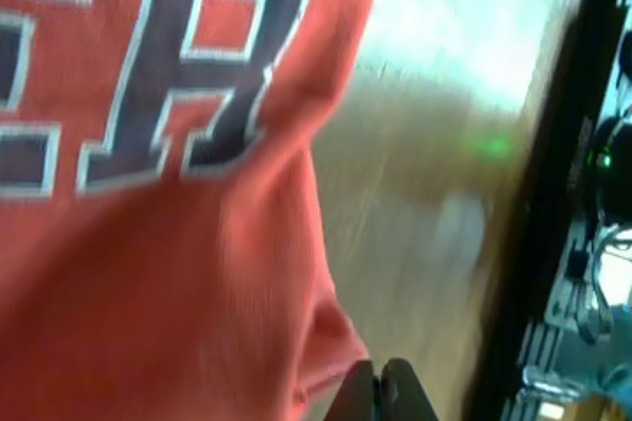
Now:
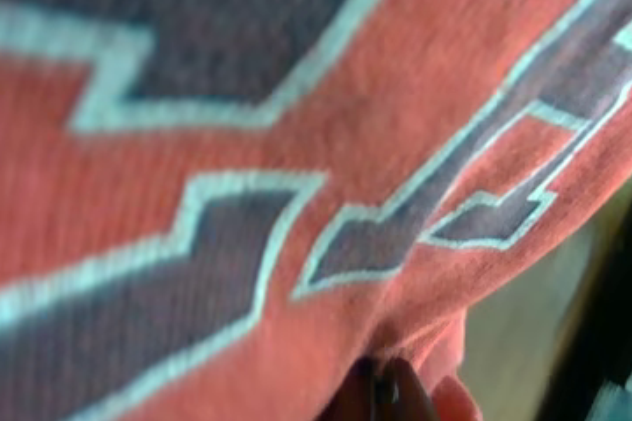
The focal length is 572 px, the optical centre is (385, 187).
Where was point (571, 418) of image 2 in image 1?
[508, 357]
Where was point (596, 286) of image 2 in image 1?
[508, 246]
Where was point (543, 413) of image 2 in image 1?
[486, 356]
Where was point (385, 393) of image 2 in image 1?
on the gripper
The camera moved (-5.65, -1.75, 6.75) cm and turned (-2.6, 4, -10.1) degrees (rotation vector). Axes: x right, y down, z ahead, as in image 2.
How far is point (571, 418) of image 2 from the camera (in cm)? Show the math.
In image 1: (508, 357)
Lens distortion: small
Corrected for the turn = (508, 357) rotated by (2.6, -4, 10.1) degrees = (437, 343)
Disparity in x = 437 - 571 = -134 px
Pixels from centre = 437 - 385 = 52 px
Depth = (focal length * move right - pixels from centre * move ahead) / disparity = (572 * (-5.65) - 52 * 6.75) / (-134) = (-3231.8 - 351) / (-134) = -3582.8 / (-134) = 26.7 cm
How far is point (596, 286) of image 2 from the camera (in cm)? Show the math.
In image 1: (508, 246)
Lens distortion: small
Corrected for the turn = (508, 246) rotated by (2.6, -4, 10.1) degrees = (457, 236)
Disparity in x = 457 - 596 = -139 px
Pixels from centre = 457 - 385 = 72 px
Depth = (focal length * move right - pixels from centre * move ahead) / disparity = (572 * (-5.65) - 72 * 6.75) / (-139) = (-3231.8 - 486) / (-139) = -3717.8 / (-139) = 26.7 cm
